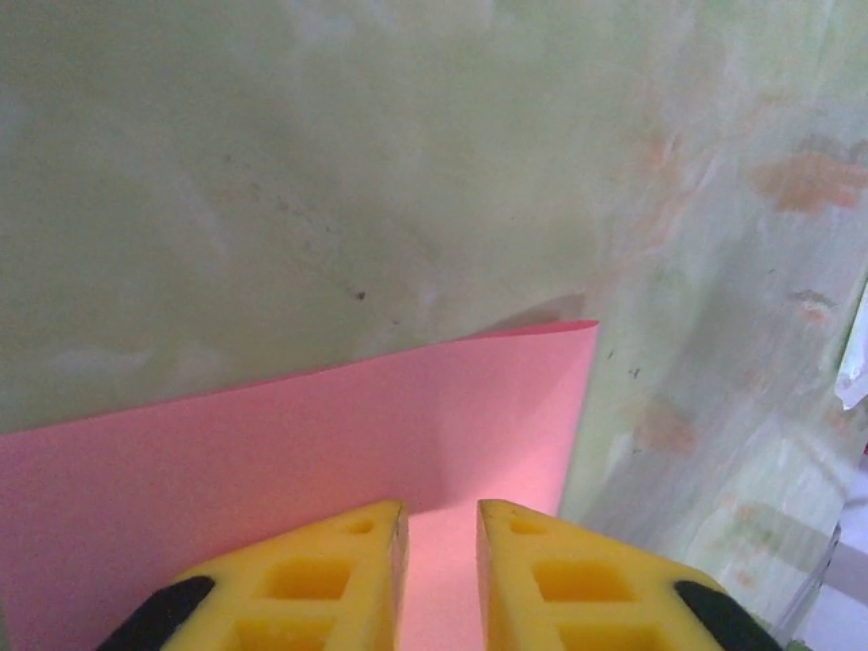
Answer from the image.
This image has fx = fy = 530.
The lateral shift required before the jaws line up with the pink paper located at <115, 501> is four centimetres to the left.
